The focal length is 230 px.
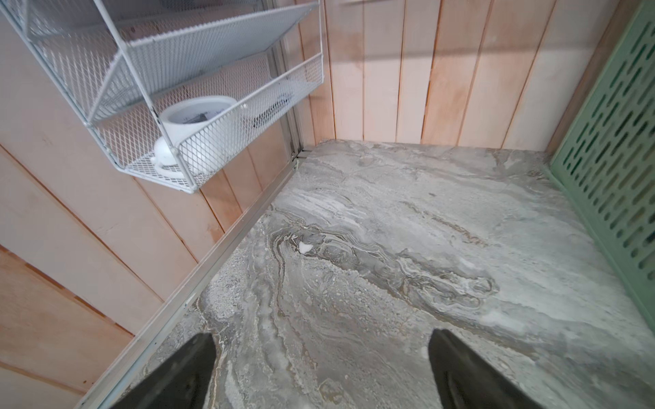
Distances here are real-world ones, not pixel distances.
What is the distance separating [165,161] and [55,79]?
0.313ft

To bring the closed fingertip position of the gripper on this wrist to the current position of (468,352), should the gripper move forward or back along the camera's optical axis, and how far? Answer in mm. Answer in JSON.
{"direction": "back", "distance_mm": 19}

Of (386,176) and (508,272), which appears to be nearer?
(508,272)

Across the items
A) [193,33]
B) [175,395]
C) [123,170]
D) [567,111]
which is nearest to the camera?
[175,395]

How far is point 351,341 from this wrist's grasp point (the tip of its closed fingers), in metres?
0.150

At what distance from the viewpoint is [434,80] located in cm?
38.9

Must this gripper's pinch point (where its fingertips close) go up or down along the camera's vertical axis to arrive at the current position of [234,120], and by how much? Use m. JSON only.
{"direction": "up", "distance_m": 0.138}

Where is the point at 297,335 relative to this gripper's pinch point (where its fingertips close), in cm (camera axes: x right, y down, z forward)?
(-2.5, 7.1, 14.0)

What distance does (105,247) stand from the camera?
0.874ft

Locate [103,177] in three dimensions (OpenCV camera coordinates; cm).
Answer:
(-24.2, -3.3, 25.4)

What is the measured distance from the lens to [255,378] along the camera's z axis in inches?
8.42

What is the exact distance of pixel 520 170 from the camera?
0.362 m

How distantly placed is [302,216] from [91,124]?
9.95 inches

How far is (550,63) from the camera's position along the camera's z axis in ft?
1.063

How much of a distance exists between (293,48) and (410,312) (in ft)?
1.538

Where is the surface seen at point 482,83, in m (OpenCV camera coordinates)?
(0.257, -0.188, 0.366)

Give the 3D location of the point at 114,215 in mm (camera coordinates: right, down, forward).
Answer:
(-243, 6, 270)

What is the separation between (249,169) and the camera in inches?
17.88

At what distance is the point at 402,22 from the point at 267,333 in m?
0.454

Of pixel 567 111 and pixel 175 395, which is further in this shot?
pixel 567 111

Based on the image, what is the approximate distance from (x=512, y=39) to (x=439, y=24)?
10.2cm

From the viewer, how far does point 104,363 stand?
28.2 cm

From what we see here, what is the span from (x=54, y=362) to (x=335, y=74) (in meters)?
0.543

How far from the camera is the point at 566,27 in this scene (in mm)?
300

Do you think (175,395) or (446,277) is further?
(446,277)

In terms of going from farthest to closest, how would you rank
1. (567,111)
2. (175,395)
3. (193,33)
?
(567,111)
(193,33)
(175,395)

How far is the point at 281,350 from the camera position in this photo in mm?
228
